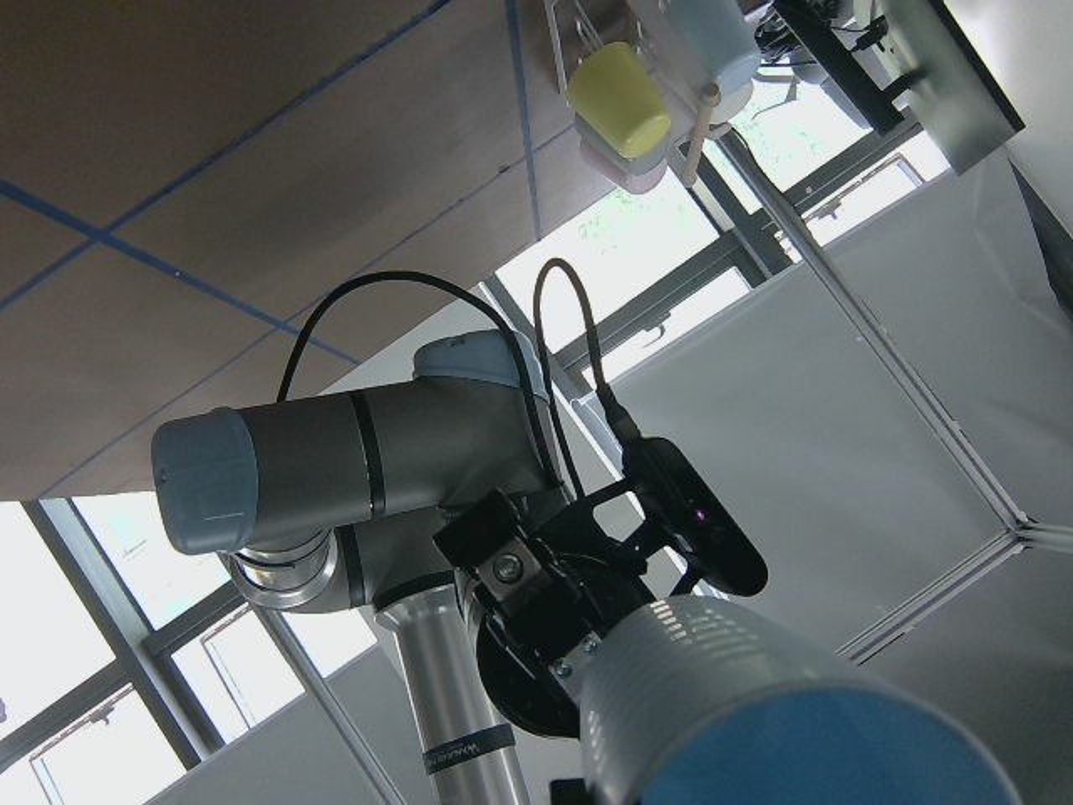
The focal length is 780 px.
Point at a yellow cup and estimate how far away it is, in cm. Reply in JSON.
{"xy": [612, 93], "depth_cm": 70.9}
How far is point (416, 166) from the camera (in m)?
0.861
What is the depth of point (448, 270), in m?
1.253
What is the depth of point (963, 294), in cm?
275.4
